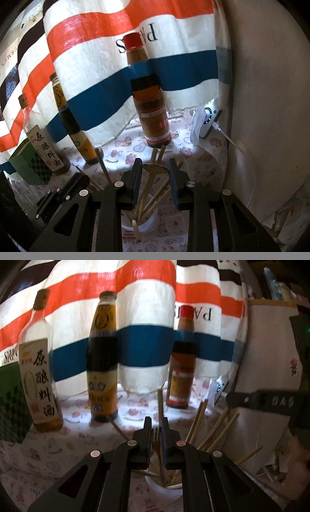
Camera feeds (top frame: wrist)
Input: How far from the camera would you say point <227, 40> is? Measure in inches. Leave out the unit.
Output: 4.9
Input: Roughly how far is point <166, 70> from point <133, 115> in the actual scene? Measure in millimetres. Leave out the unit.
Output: 123
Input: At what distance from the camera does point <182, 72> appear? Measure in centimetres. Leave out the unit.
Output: 18.6
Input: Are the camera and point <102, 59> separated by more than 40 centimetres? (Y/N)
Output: N
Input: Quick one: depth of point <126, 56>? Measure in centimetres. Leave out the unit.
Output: 20.6
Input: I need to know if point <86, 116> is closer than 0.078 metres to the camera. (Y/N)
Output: N
